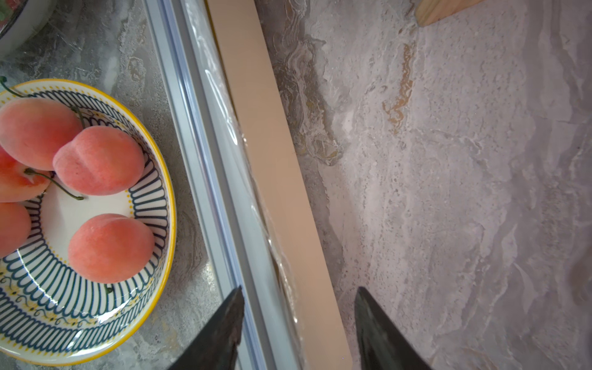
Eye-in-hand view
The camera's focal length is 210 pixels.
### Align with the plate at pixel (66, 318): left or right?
left

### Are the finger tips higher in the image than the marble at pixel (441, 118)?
no

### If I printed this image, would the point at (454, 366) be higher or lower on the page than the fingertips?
lower

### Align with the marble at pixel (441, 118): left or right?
right

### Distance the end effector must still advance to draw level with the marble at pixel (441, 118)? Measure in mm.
114

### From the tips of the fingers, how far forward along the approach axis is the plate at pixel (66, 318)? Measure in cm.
4.8

